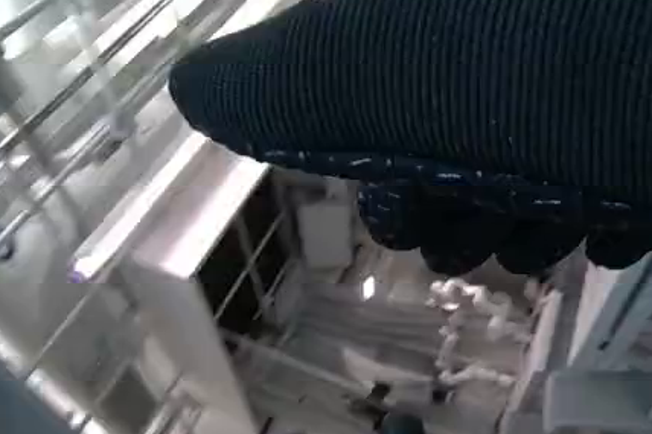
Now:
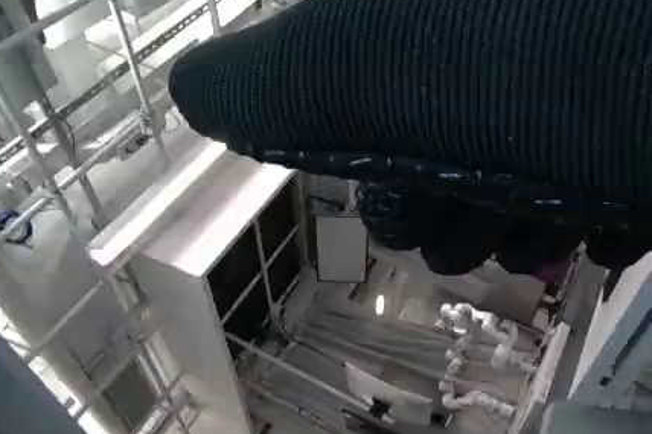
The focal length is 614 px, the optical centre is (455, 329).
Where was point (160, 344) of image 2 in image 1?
[155, 347]
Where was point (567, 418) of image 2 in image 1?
[569, 384]
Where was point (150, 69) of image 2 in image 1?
[114, 71]
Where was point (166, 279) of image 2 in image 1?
[155, 281]
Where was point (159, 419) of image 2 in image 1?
[161, 422]
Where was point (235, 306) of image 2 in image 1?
[226, 303]
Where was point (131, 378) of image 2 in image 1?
[129, 384]
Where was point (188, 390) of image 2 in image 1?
[187, 390]
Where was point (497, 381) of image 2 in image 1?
[493, 354]
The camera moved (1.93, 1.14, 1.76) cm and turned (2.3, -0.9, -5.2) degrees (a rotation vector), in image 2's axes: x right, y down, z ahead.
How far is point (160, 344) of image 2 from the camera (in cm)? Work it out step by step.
Same point in image 1: (155, 347)
Lens distortion: small
Corrected for the turn = (155, 347) rotated by (-2.3, 0.9, 5.2) degrees = (165, 345)
Shift in x = 165 - 160 = 5 px, too small to triangulate
Depth ≈ 371.5 cm
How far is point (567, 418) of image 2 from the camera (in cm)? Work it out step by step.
Same point in image 1: (569, 384)
Lens distortion: small
Corrected for the turn = (569, 384) rotated by (-2.3, 0.9, 5.2) degrees = (573, 420)
Shift in x = 573 - 567 = 6 px, too small to triangulate
Depth ≈ 164.5 cm
